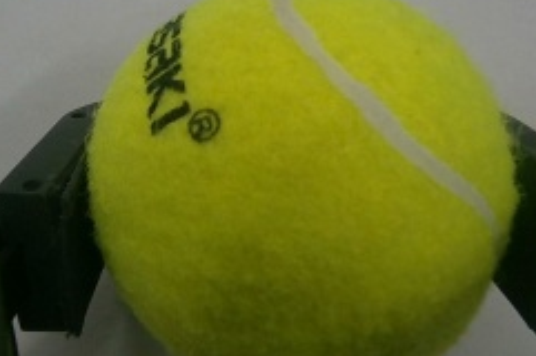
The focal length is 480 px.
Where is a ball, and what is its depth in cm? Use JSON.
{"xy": [301, 152], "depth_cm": 4.5}
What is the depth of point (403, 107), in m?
0.047
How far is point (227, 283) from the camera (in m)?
0.047
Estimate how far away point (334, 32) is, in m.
0.051
